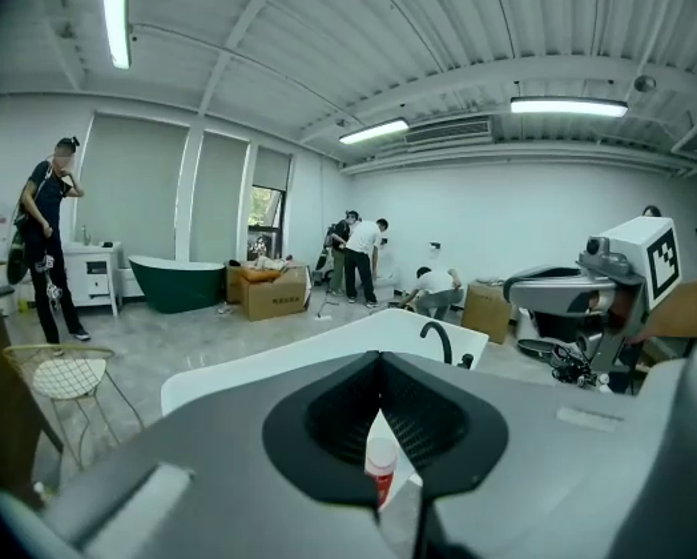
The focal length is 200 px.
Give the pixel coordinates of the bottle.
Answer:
(379, 454)

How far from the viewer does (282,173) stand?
11.013ft

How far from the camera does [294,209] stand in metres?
3.564

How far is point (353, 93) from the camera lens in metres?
1.847

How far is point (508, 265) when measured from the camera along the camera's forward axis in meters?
2.347

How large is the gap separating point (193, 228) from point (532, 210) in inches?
194.32

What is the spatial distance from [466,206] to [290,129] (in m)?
3.176

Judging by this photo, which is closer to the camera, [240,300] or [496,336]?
[496,336]

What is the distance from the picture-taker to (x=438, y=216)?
3024 mm

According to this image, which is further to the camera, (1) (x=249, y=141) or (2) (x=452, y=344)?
(1) (x=249, y=141)

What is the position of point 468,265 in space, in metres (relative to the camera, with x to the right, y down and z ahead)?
(1.862, -0.195, 2.767)

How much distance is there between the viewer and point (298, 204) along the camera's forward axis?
3.588 meters

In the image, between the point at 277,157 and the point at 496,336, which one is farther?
the point at 277,157

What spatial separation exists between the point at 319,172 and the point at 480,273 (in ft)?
11.459

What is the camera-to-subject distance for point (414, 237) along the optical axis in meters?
3.371

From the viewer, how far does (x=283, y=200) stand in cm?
353.9

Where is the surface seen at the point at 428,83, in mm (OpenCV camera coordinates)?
(748, -1975, 1366)

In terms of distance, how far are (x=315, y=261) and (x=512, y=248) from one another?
3534 mm
